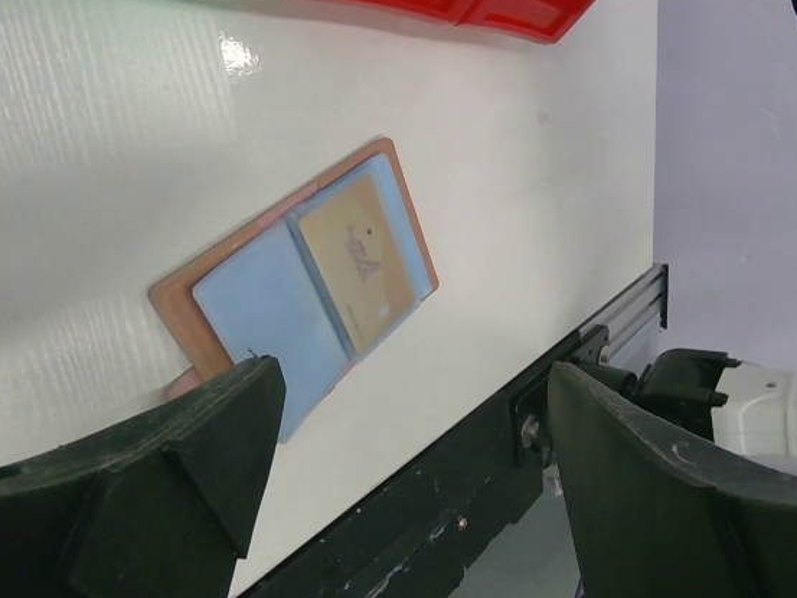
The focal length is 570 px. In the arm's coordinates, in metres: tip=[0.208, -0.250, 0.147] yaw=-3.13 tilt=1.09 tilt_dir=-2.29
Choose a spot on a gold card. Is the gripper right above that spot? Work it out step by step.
Gold card: at (349, 239)
Where the gripper would land: (165, 308)
Gap right in the image ≈ 0.101 m
Gap up in the image ≈ 0.024 m
Image right, in the arm's axes = (cos(yaw), sin(yaw)) = (cos(-3.13), sin(-3.13)) = (-1.000, -0.012)
Image up, in the arm's axes = (-sin(yaw), cos(yaw)) = (0.012, -1.000)
Move = gap right × image right + gap up × image up = 0.101 × (-1.000, -0.012) + 0.024 × (0.012, -1.000) = (-0.101, -0.025) m
New position = tip + move = (0.208, -0.250) + (-0.101, -0.025) = (0.107, -0.275) m
Distance to move = √((-0.101)² + (-0.025)²) = 0.104 m
Lined up (within 0.02 m)? 0.104 ≥ 0.02, so no
